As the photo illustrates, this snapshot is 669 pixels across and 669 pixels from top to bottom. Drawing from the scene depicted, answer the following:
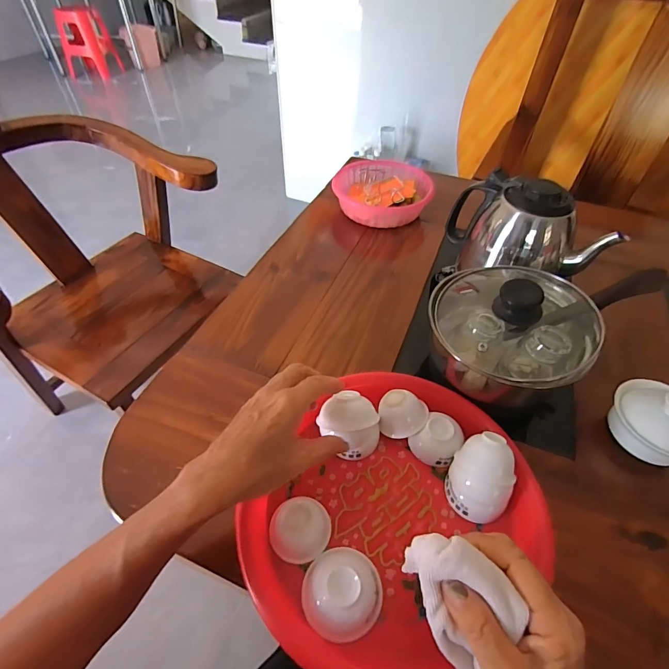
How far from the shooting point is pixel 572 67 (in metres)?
1.212

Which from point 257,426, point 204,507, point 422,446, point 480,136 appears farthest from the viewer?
point 480,136

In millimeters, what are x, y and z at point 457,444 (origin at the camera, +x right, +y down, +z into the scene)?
(116, 104, 363)

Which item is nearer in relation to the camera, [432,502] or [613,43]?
[432,502]

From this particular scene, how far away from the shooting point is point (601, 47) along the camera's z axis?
1.184 meters

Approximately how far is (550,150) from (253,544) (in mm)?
1591

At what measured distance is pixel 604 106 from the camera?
1232mm

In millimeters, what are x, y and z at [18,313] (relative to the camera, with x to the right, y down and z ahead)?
(-795, -53, 968)

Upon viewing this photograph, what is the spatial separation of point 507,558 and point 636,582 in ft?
0.587

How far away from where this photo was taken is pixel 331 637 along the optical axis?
28.1 centimetres

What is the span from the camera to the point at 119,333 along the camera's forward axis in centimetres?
93.0

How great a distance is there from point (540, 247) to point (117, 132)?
3.283ft

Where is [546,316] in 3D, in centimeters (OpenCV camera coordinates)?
(22.6, -2.0, 41.0)

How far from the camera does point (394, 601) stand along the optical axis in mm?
302

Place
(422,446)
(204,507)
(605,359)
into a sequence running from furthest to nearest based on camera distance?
1. (605,359)
2. (422,446)
3. (204,507)

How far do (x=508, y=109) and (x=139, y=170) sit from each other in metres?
1.209

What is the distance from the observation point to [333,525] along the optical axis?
1.110ft

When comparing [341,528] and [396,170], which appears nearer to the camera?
[341,528]

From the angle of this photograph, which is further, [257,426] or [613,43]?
[613,43]

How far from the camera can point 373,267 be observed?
0.576 metres

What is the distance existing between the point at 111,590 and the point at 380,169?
2.304 ft

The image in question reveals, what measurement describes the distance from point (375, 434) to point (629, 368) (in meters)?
0.319

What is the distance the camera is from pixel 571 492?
36.8cm
